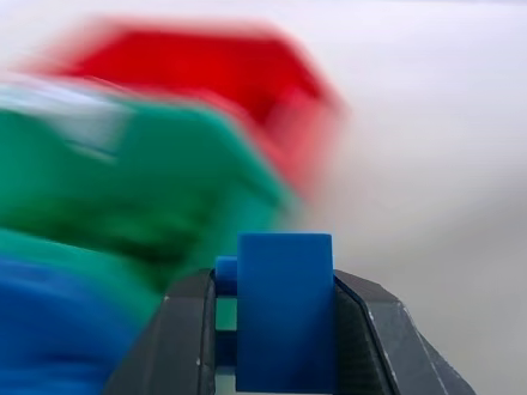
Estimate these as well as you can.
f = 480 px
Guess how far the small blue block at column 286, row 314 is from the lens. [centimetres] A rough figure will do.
About 9 cm from the camera.

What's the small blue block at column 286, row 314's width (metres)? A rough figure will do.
Around 0.02 m across.

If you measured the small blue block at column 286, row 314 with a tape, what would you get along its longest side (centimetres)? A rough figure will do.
3 cm end to end.

